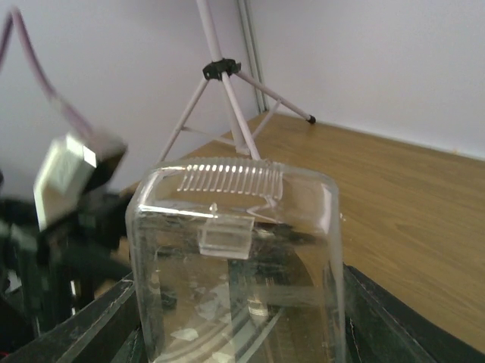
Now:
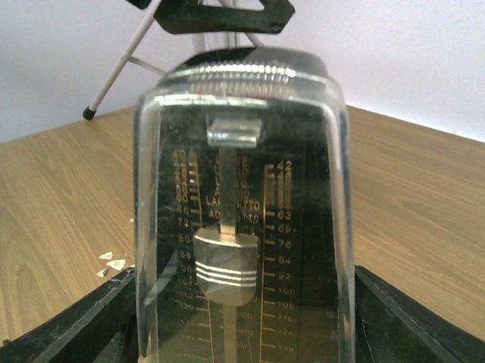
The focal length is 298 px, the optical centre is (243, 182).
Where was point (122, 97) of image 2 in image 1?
[178, 151]
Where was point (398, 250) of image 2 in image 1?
[389, 266]
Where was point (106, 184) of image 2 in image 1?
hidden
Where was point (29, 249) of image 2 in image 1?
hidden
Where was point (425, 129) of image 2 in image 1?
[427, 152]
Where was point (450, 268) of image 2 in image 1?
[425, 276]
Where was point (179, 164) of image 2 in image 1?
moved
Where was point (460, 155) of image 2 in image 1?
[453, 175]
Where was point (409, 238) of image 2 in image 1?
[398, 256]
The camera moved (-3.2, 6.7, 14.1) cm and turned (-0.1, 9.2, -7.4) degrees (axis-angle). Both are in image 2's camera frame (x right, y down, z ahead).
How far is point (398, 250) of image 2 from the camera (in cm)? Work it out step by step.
In image 1: (389, 266)
Lens distortion: small
Without the rotation = (389, 266) rotated by (0.1, -9.2, 7.4) degrees = (323, 275)
Shift in x = 323 − 398 = -75 px
Pixels from centre = 323 − 243 = 80 px
Depth = (focal length × move right − pixels from centre × move ahead) ÷ shift = (298 × (-3.2) − 80 × 14.1) ÷ (-75) = (-953.6 − 1128) ÷ (-75) = -2081.6 ÷ (-75) = 27.8 cm
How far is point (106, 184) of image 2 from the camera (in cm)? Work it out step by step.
In image 1: hidden, so can't triangulate
Depth by eye ≈ 38.1 cm
